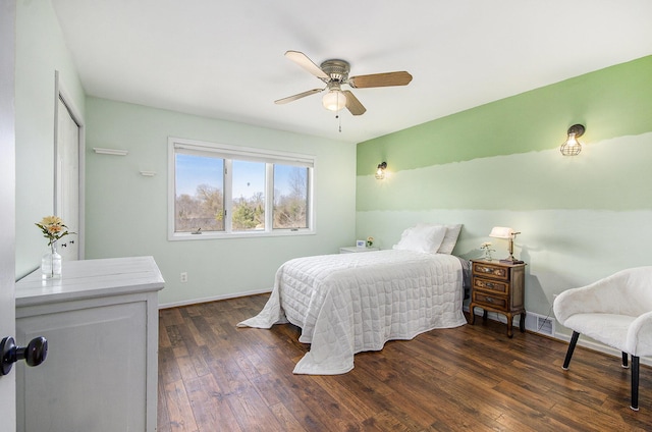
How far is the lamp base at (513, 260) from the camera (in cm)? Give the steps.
Endpoints: (500, 259), (523, 263)
True size ≈ 23.6 cm
Size in the image = √((523 - 500)² + (263 - 259)²) = 23 px
Focal length ≈ 300 px
Depth = focal length × true size / size in the image = 300 × 23.6 / 23 = 307.8 cm
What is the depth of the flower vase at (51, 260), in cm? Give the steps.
Endpoints: (53, 242), (53, 278)
True size ≈ 16.6 cm
Size in the image = 278 - 242 = 36 px
Depth = focal length × true size / size in the image = 300 × 16.6 / 36 = 138.3 cm
